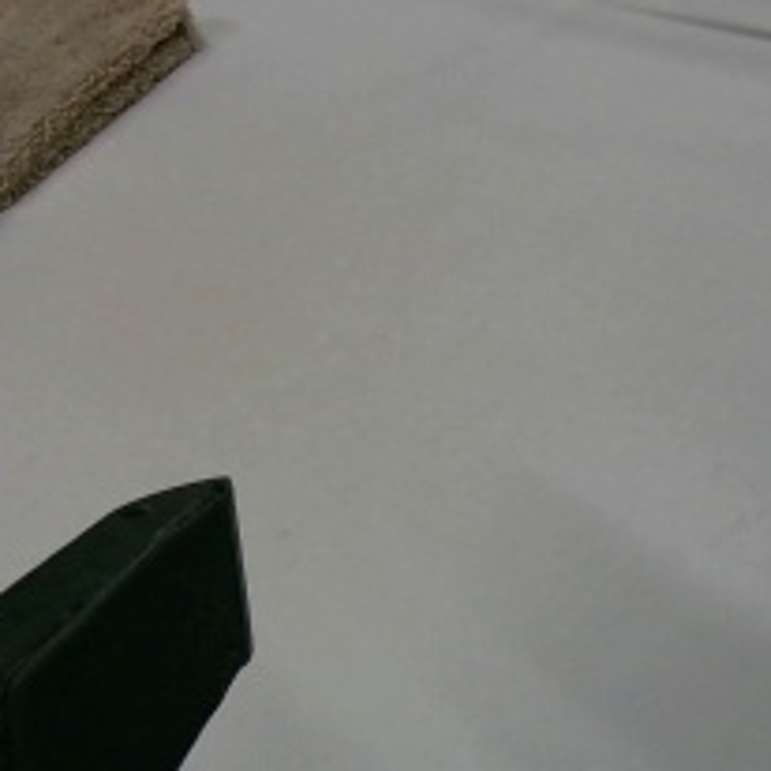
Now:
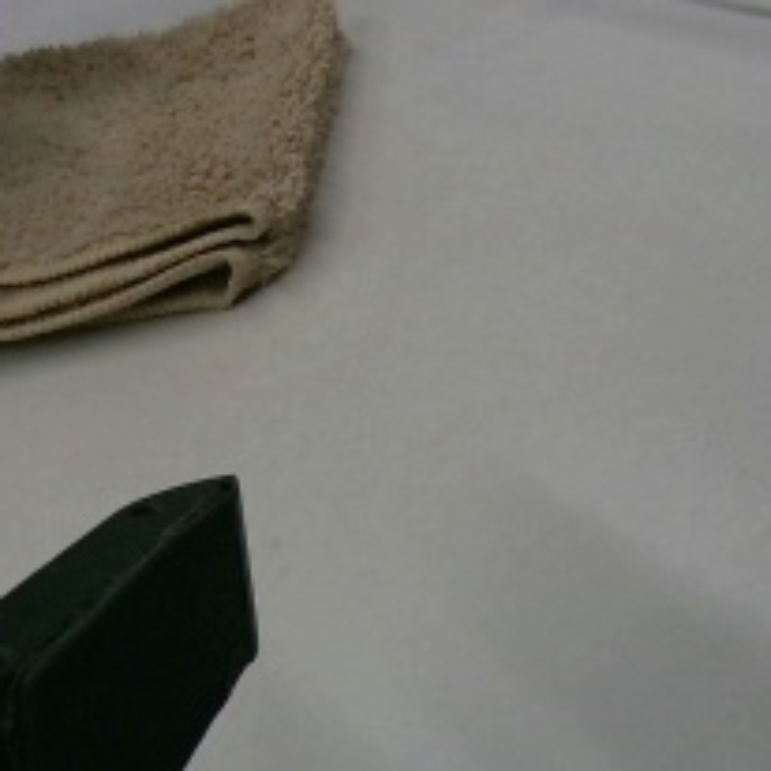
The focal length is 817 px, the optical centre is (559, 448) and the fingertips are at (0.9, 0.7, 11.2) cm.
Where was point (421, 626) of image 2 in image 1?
[421, 612]
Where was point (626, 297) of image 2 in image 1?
[618, 302]
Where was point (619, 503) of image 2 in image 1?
[608, 495]
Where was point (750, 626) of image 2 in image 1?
[728, 609]
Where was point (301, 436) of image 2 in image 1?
[304, 431]
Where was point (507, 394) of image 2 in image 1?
[504, 393]
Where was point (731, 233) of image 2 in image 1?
[717, 242]
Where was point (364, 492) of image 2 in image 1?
[366, 484]
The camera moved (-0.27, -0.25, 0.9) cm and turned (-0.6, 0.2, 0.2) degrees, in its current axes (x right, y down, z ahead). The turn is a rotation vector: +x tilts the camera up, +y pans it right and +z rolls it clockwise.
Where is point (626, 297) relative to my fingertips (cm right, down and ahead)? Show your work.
In image 1: (618, 302)
Lens distortion: small, but there's too little parallax to triangulate reliably
Depth by eye: about 17.5 cm
Right of the camera = (x - centre x) * depth / focal length = (626 - 559) * 17.5 / 817 = 1.4 cm
Down from the camera = (y - centre y) * depth / focal length = (297 - 448) * 17.5 / 817 = -3.2 cm
From the fingertips = (right, down, depth) - fingertips = (1.4, -3.2, 17.5) - (0.9, 0.7, 11.2) = (0.5, -3.9, 6.3) cm
Between the fingers? no
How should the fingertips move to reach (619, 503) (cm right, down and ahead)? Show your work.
In image 1: (608, 495)
Lens distortion: small
With the camera's turn undone = (608, 495) rotated by (0.6, -0.2, -0.2) degrees = (605, 486)
Disparity in y = 486 - 503 = -17 px
Pixels from centre = 486 - 448 = 38 px
Depth = (focal length * move down - pixels from centre * move ahead) / disparity = (817 * (-0.25) - 38 * 0.9) / (-17) = (-204.25 - 34.2) / (-17) = -238.45 / (-17) = 14.0 cm
Right of the camera = (x - centre x) * depth / focal length = (619 - 559) * 14.0 / 817 = 1.0 cm
Down from the camera = (y - centre y) * depth / focal length = (503 - 448) * 14.0 / 817 = 0.9 cm
From the fingertips = (right, down, depth) - fingertips = (1.0, 0.9, 14.0) - (0.9, 0.7, 11.2) = (0.1, 0.2, 2.8) cm
Between the fingers? no
